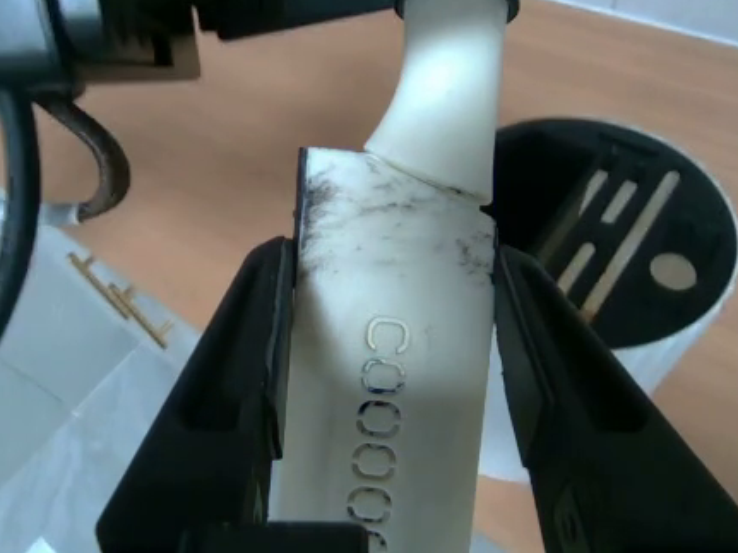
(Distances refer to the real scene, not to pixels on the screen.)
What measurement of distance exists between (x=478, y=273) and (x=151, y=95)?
776 millimetres

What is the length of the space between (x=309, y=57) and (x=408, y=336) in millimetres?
727

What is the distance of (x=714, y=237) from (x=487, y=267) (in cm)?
18.6

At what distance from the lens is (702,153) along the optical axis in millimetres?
559

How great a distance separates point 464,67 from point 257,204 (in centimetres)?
50.5

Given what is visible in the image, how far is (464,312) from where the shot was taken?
0.130 m

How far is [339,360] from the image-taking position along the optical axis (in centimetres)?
12.6

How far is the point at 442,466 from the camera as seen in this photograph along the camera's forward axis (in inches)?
4.99

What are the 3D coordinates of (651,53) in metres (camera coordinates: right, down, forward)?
(0.326, -0.257, 0.653)

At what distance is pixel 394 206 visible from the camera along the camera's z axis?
5.18 inches

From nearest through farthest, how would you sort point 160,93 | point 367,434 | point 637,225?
point 367,434
point 637,225
point 160,93

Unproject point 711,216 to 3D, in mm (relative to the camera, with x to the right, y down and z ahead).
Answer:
(161, -28, 267)

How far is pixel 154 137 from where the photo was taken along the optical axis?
2.368ft

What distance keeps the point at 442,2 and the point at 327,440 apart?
10.7cm

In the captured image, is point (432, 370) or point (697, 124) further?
point (697, 124)

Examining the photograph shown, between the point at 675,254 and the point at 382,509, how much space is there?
8.26 inches

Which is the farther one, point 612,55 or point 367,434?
point 612,55

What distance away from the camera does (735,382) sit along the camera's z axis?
0.429 m

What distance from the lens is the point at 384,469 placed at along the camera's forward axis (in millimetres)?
125

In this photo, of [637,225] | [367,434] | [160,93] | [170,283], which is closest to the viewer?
[367,434]

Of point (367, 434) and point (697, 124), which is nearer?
point (367, 434)

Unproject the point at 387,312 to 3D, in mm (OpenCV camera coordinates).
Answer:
(4, 8, 128)

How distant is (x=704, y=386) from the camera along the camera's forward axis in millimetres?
430
